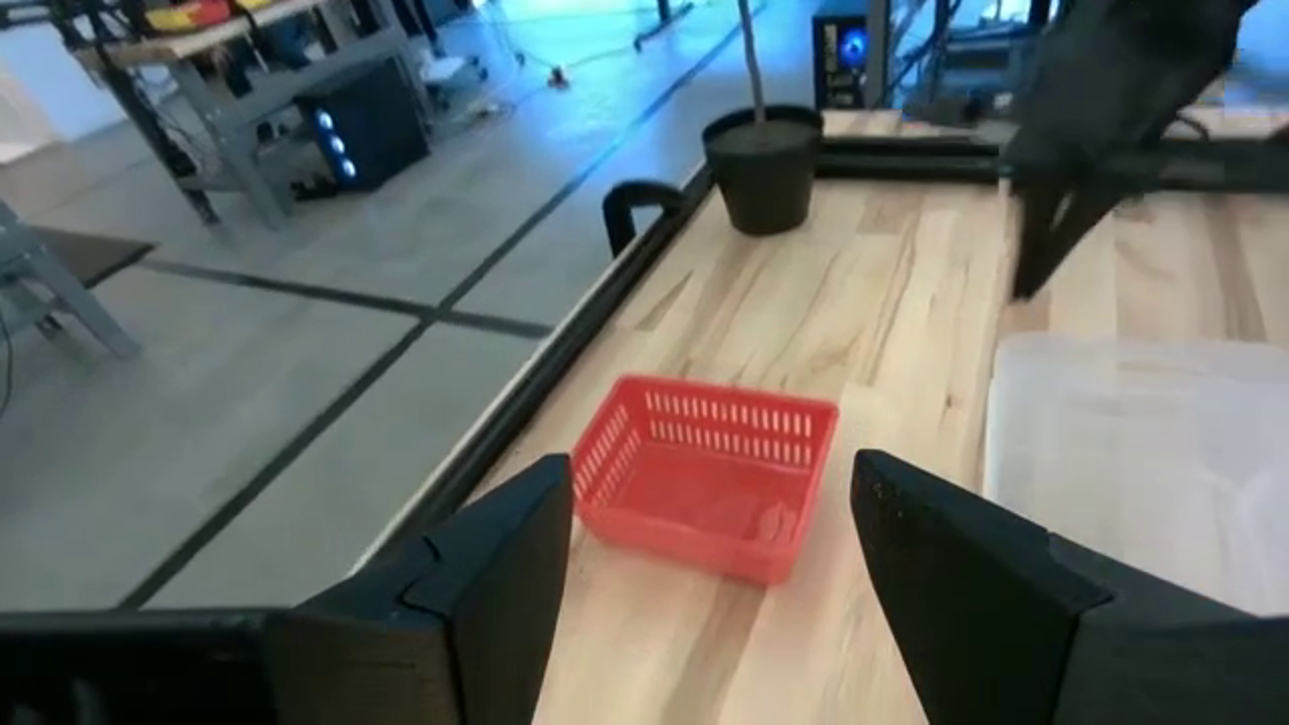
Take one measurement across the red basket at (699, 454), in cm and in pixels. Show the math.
True size: about 11.5 cm
Edges: (674, 557), (717, 387)
Size in the image = sqrt((717 - 674)^2 + (557 - 387)^2) = 175 px
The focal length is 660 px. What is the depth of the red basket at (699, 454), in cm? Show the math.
Distance = focal length * true size / size in the image = 660 * 11.5 / 175 = 43.4 cm
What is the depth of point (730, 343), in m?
0.560
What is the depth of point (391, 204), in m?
3.175
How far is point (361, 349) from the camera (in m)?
2.252
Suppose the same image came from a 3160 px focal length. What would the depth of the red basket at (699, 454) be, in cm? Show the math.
Distance = focal length * true size / size in the image = 3160 * 11.5 / 175 = 207.7 cm
